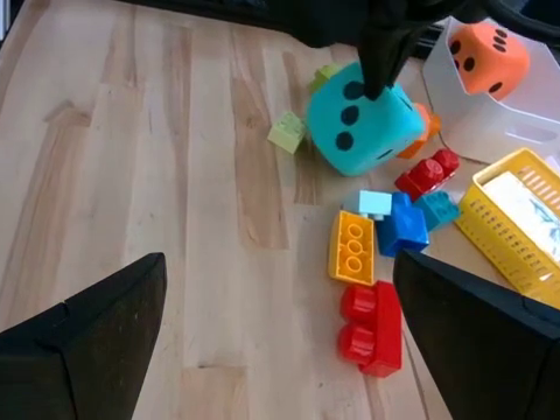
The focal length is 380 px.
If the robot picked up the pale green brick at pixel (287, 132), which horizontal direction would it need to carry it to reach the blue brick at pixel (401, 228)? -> right
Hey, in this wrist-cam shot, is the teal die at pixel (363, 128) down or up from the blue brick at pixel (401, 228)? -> up
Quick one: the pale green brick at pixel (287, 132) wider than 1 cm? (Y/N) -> Y
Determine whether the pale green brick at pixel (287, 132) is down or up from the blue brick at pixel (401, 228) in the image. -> up
